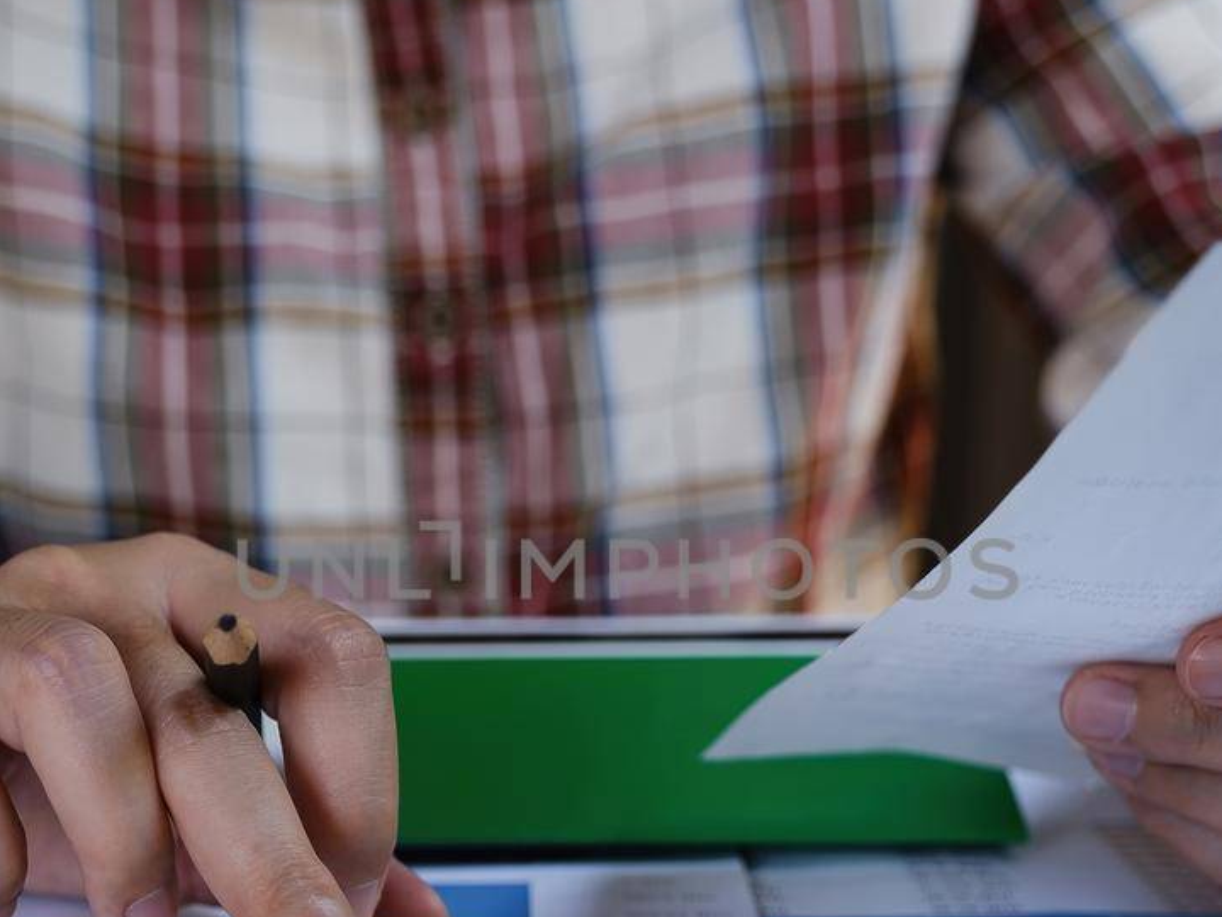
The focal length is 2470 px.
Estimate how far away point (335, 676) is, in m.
0.426
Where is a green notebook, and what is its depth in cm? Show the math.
Pixel: (649, 759)
Edge pixels: (399, 727), (1014, 802)
Size in the image = √((1014 - 399)² + (802 - 727)²) = 620 px
Actual size ≈ 12.7 cm
Distance from the camera = focal length · actual size / size in the image = 2470 · 12.7 / 620 = 50.6 cm
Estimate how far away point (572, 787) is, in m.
0.503
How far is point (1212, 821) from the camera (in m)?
0.458
